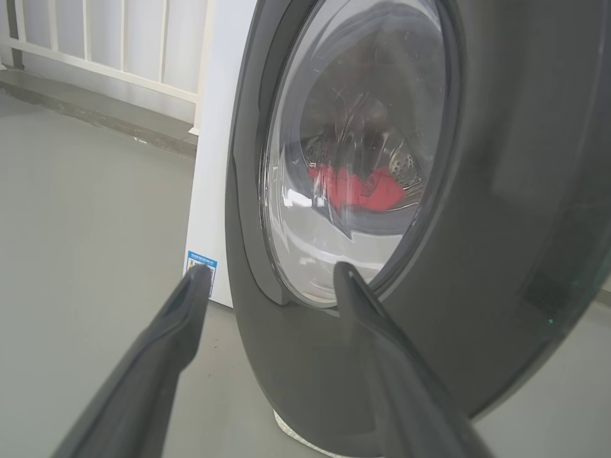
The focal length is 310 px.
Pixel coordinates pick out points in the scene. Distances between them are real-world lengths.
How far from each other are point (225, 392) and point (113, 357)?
22.1 cm

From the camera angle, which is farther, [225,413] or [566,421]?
[566,421]

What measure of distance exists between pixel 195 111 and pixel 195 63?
0.645ft

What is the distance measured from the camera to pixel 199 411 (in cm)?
50.6

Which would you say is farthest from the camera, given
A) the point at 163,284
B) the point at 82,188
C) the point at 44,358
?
the point at 82,188

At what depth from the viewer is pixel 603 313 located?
52.96 inches

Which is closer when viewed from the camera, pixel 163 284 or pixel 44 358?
pixel 44 358

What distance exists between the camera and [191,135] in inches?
54.30

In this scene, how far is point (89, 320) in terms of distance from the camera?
1.895ft

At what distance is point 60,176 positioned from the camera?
3.224 ft

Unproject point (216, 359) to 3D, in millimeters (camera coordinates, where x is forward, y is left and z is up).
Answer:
(604, 181, -267)

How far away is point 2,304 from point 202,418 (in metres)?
0.469

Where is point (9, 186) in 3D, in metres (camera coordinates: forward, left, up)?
(0.851, 0.915, 0.136)

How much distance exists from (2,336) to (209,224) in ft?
1.426

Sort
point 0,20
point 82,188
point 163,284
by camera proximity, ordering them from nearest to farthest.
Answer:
1. point 163,284
2. point 82,188
3. point 0,20

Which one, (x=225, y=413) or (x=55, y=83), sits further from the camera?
(x=55, y=83)

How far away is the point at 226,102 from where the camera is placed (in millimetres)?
487

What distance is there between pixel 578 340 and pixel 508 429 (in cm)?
63.8

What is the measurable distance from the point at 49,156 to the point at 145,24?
0.675 metres

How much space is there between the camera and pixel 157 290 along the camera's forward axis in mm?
701

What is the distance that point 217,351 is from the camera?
2.036ft

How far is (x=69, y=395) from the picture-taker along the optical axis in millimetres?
450

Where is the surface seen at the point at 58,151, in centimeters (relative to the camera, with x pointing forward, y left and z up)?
(112.4, 97.1, 31.3)
